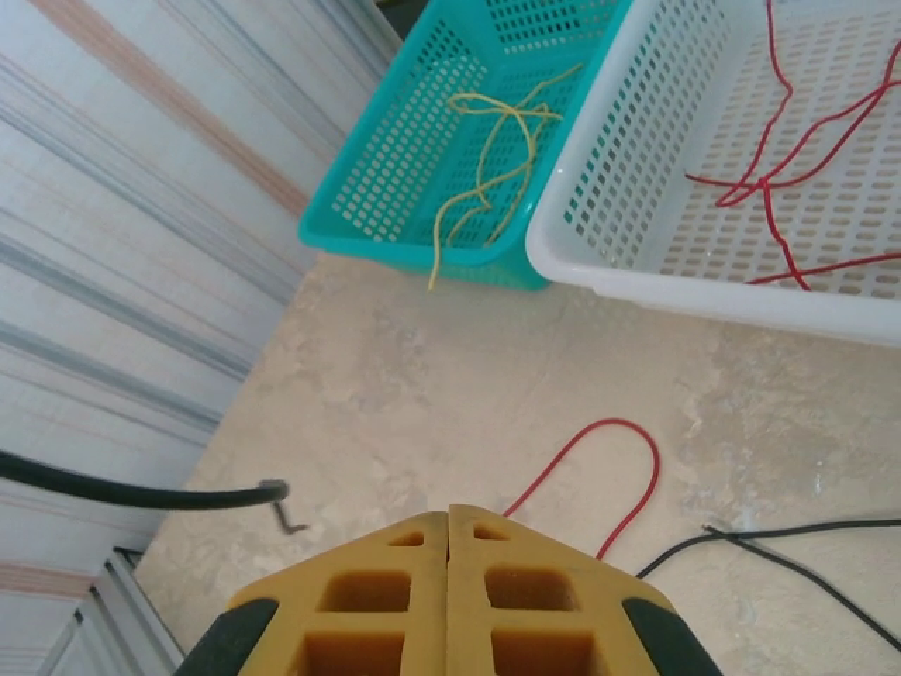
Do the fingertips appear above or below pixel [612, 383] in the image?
Below.

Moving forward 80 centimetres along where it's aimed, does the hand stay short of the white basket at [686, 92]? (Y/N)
N.

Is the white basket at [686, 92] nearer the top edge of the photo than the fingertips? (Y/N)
Y.

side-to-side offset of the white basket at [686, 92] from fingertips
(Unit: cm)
Right: 18.1 centimetres.

